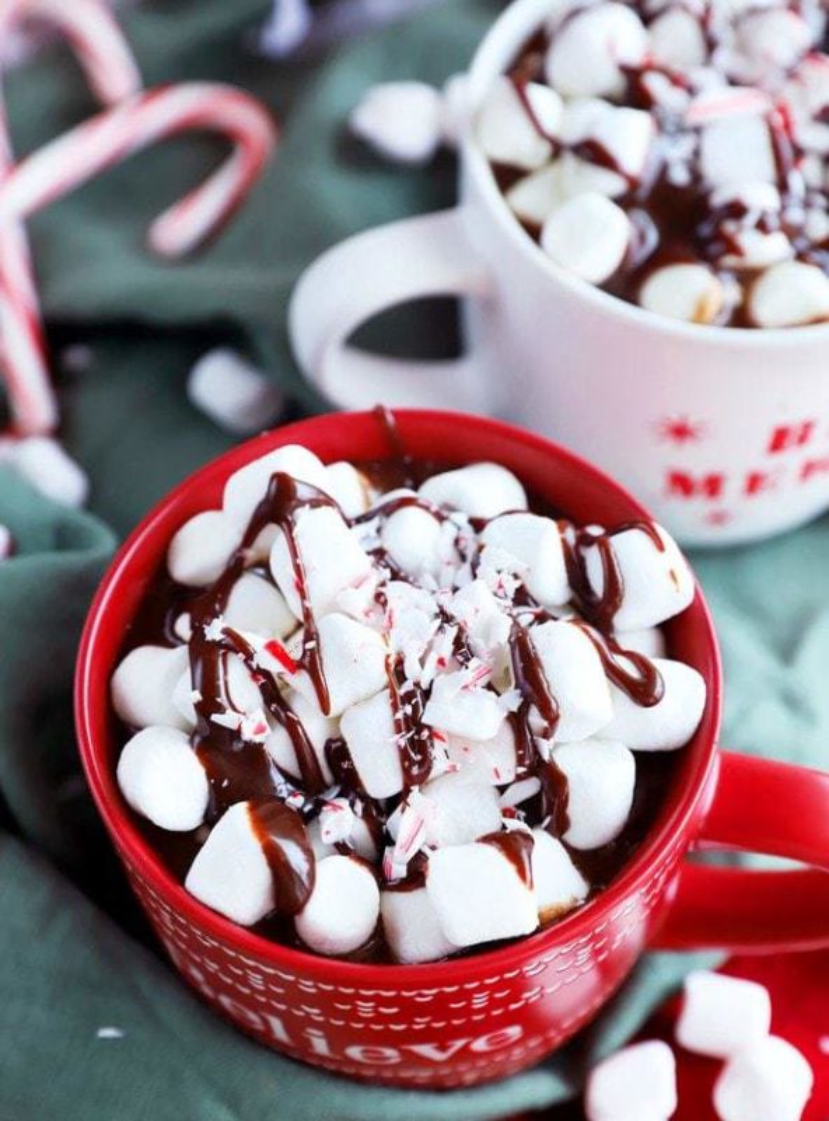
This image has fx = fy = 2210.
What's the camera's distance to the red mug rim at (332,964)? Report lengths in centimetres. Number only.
32.3
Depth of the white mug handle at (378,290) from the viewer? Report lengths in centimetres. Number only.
41.8
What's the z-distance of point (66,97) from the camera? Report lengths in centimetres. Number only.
50.4
